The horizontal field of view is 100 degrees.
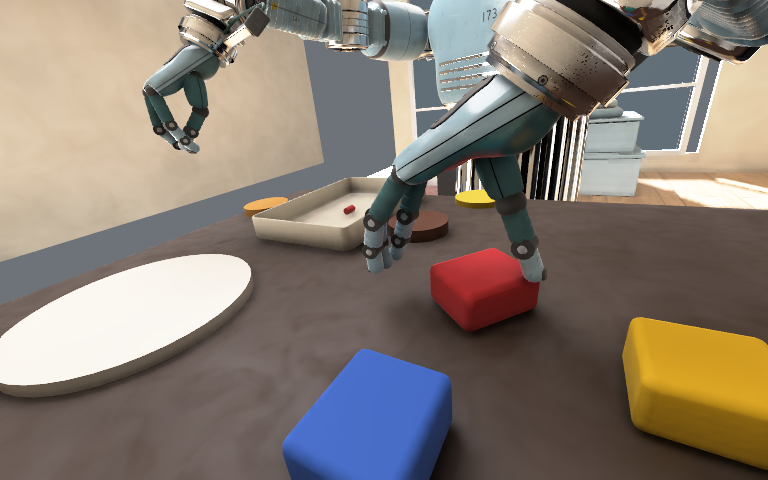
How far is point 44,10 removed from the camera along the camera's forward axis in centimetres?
304.1

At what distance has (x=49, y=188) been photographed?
3.200m

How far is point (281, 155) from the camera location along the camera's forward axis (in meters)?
5.696

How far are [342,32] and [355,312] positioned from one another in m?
0.615

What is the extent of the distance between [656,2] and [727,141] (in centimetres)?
459.3

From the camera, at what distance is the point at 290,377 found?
19.0 cm

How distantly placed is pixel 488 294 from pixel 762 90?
180.45 inches

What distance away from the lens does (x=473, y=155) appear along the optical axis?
166mm

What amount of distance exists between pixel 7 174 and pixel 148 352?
4343 mm

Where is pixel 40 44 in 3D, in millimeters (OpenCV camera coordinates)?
(-3246, -1848, 3042)

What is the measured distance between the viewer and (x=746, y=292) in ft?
0.719

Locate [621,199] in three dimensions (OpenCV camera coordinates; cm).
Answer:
(209.9, -35.8, 284.5)

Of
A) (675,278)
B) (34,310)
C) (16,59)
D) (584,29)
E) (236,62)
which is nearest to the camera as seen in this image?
(584,29)

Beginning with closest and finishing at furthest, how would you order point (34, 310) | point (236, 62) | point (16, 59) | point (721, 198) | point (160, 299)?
1. point (160, 299)
2. point (34, 310)
3. point (721, 198)
4. point (16, 59)
5. point (236, 62)

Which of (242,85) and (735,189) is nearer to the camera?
(735,189)

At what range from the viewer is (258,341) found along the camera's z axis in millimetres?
223

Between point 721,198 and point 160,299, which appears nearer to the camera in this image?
point 160,299

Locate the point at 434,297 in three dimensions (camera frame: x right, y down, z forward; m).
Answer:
(0.037, 0.043, 0.239)

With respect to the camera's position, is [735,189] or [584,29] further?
[735,189]

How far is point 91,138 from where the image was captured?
135.28 inches

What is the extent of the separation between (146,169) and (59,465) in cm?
474.5

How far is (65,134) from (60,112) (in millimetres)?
209

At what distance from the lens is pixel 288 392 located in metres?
0.180
